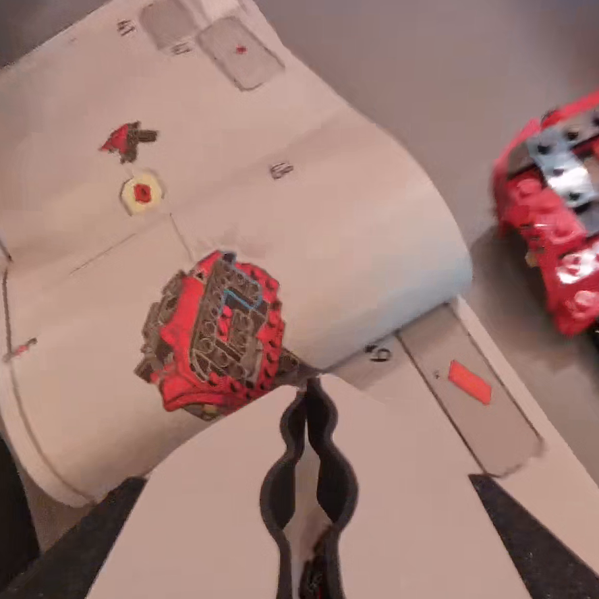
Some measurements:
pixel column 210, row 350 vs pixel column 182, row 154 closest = Pixel column 210, row 350.
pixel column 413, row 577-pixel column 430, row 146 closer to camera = Pixel column 413, row 577.
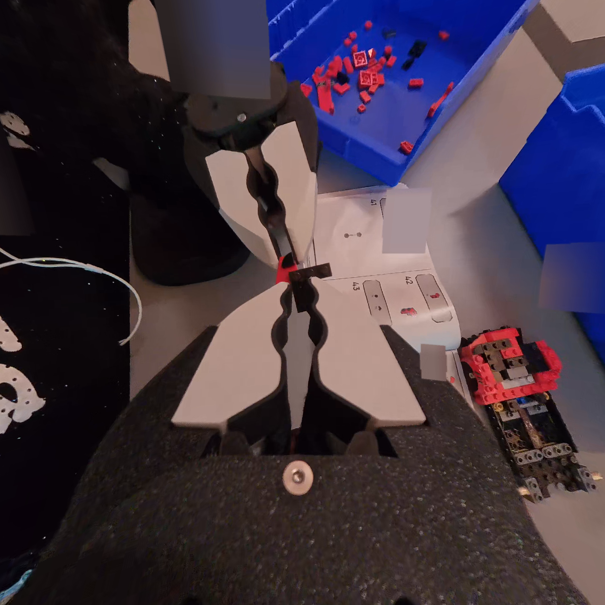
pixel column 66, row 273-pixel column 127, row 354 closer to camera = Pixel column 66, row 273.
